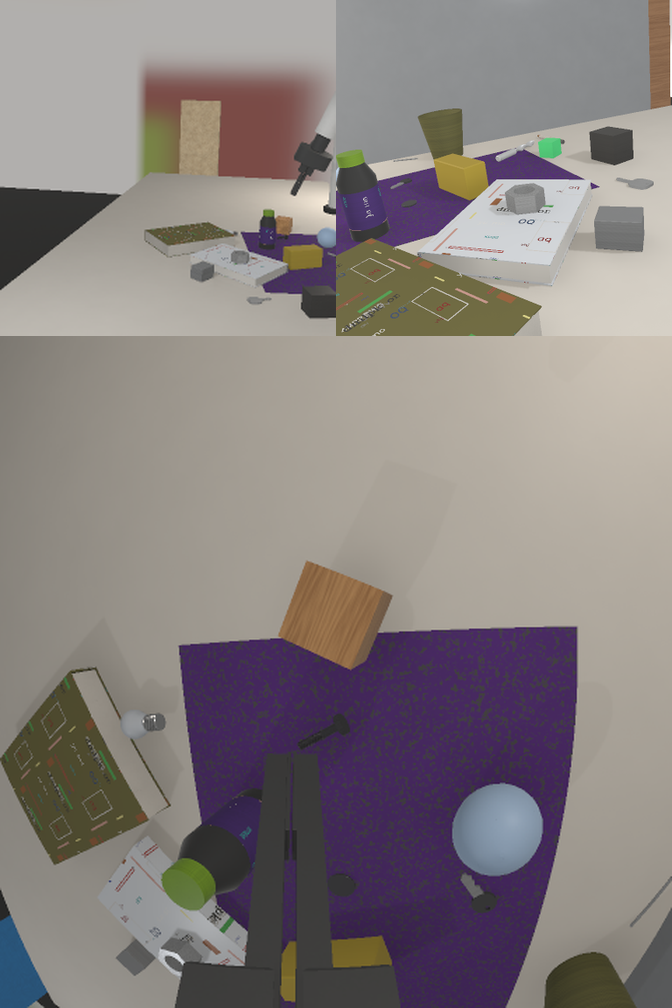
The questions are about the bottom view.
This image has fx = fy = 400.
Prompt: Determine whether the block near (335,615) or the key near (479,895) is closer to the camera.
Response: block

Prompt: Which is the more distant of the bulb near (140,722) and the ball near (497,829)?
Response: bulb

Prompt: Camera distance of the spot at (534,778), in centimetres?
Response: 23.5

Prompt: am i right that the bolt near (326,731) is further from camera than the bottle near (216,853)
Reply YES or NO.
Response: YES.

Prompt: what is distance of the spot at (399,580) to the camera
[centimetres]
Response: 24.2

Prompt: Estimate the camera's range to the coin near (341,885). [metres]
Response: 0.279

